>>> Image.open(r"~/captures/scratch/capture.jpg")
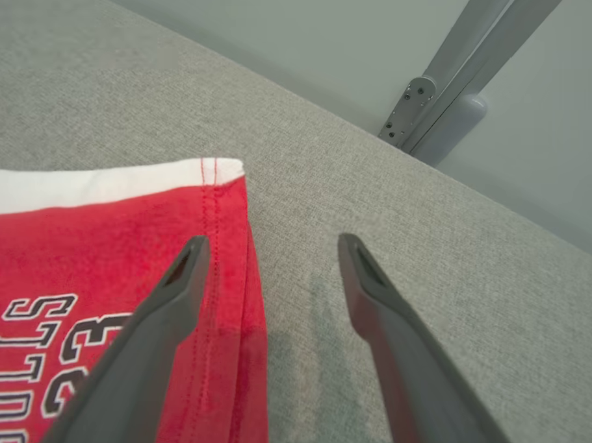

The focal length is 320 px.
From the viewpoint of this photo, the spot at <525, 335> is 17.1 centimetres away.
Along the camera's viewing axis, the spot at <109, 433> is 5.0 centimetres out.
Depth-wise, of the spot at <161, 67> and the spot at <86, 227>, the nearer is the spot at <86, 227>.
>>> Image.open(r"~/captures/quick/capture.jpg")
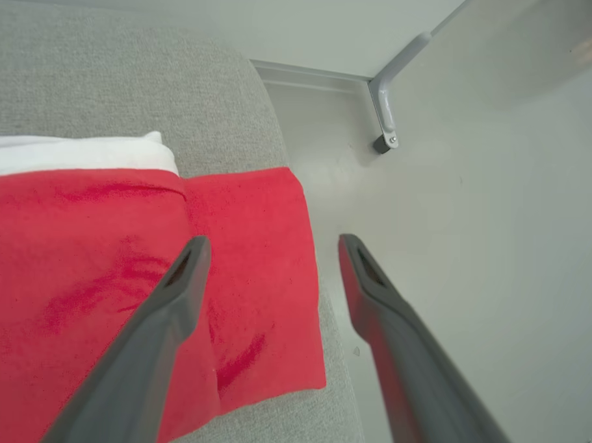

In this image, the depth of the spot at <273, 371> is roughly 22.1 centimetres.
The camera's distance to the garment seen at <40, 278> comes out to 13.6 centimetres.
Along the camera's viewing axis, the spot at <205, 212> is 21.3 centimetres out.
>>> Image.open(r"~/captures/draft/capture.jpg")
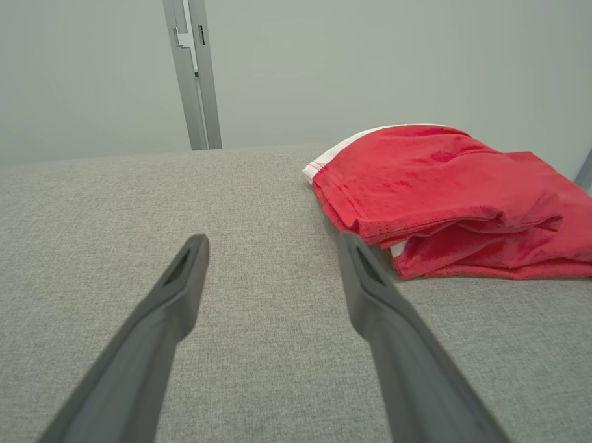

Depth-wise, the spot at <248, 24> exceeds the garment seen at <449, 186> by 37.7 centimetres.
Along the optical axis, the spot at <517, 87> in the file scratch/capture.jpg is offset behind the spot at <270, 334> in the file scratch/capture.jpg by 25.3 centimetres.
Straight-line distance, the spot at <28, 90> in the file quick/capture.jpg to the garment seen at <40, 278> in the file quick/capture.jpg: 15.3 centimetres.
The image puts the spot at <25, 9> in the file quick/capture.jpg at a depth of 22.4 centimetres.
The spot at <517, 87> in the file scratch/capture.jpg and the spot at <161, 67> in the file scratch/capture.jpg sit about 39.8 centimetres from each other.
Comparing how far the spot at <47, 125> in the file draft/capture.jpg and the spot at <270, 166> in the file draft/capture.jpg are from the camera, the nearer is the spot at <270, 166> in the file draft/capture.jpg.
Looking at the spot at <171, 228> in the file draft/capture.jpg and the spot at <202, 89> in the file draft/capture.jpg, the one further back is the spot at <202, 89> in the file draft/capture.jpg.
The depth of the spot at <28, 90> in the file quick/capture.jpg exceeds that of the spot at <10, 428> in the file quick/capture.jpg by 7.8 centimetres.
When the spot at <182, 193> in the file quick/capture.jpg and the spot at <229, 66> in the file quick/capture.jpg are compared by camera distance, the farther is the spot at <229, 66> in the file quick/capture.jpg.
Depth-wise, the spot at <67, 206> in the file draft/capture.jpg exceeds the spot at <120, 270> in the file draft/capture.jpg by 6.7 centimetres.
